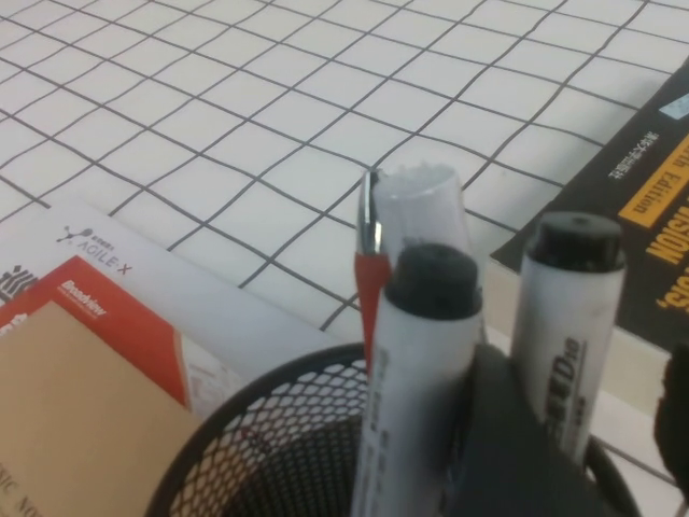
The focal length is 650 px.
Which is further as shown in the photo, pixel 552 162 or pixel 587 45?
pixel 587 45

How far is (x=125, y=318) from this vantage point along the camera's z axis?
26.3cm

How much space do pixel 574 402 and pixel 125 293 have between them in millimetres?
210

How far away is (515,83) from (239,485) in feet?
0.970

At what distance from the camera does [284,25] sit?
0.460m

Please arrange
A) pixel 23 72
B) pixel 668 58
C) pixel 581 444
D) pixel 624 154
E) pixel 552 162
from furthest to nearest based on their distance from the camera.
pixel 23 72
pixel 668 58
pixel 552 162
pixel 624 154
pixel 581 444

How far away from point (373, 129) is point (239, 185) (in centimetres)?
8.2

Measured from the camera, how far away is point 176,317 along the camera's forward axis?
27.7 centimetres

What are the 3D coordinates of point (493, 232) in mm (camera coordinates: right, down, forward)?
(73, -16, 300)

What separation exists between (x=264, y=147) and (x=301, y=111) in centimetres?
3.8

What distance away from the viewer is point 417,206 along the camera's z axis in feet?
0.356

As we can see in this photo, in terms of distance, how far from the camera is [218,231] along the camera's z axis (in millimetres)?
322

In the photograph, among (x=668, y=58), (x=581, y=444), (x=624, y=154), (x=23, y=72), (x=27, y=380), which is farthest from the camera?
(x=23, y=72)

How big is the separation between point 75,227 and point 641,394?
26.2 cm

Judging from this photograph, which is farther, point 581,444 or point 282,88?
point 282,88

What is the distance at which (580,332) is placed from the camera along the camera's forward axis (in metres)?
0.102

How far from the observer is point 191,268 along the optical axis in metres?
0.300

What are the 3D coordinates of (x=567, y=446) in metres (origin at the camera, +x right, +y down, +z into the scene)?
(0.039, 0.031, 0.111)

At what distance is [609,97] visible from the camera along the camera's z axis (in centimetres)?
36.1

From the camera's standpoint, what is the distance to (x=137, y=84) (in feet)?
1.395

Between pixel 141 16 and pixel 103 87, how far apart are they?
0.317 ft

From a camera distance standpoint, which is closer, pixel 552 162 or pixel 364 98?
pixel 552 162

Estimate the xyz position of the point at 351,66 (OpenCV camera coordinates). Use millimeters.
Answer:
(10, -127, 414)
